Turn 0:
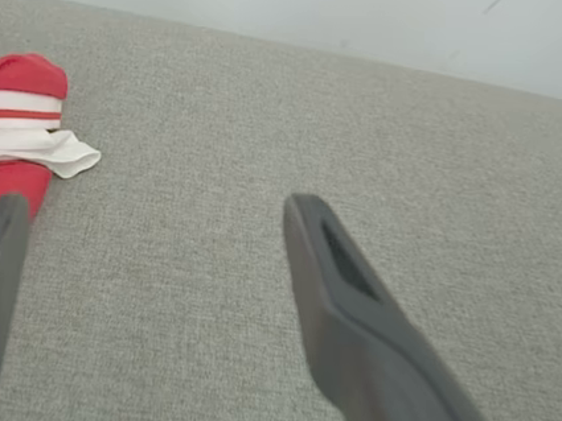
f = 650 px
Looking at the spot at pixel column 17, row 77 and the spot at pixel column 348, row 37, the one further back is the spot at pixel column 348, row 37.
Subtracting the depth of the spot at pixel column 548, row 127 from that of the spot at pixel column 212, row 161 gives -4.7in.
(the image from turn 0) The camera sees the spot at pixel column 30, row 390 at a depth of 8.0in.
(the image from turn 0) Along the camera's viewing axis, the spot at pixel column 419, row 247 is 11.7in out.
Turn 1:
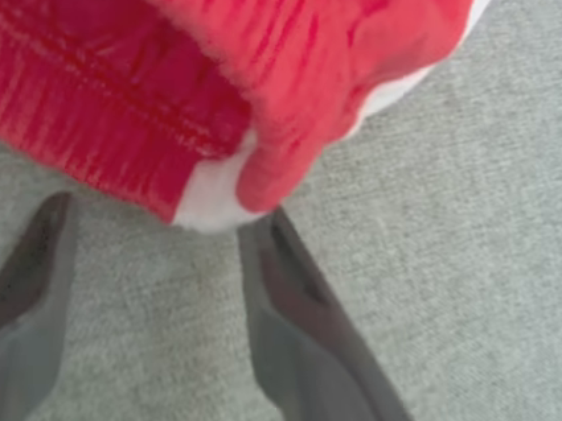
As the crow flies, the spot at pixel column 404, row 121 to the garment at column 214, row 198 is 2.3in.
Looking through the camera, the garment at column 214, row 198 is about 3.6in away.
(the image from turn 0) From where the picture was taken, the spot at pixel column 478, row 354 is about 10.3in away.
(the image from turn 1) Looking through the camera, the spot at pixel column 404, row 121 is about 5.4in away.
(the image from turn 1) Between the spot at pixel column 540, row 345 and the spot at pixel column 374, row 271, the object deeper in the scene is the spot at pixel column 540, row 345.
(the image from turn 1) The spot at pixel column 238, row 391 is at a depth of 4.1in.
